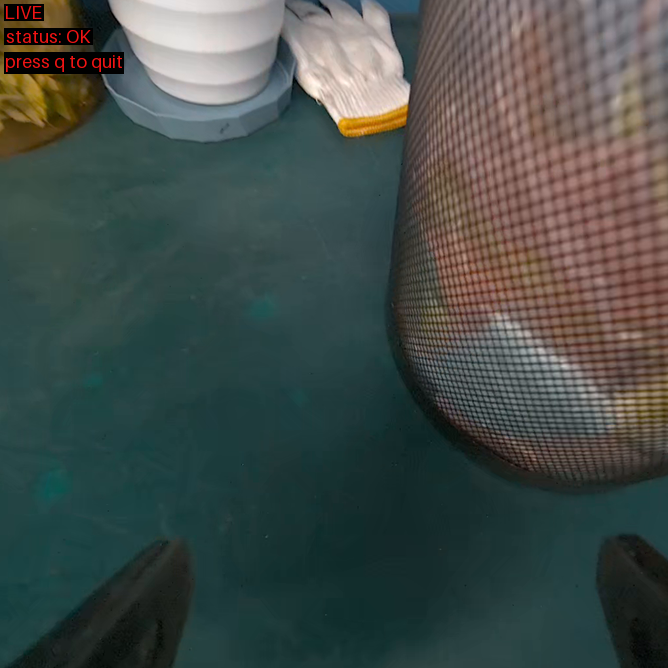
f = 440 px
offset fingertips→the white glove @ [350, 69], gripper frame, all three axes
Left: 3.0 centimetres / up: 10.3 centimetres / forward: 34.6 centimetres

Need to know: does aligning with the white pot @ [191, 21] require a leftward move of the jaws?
Yes

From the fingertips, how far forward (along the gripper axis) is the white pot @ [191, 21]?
24.5 centimetres

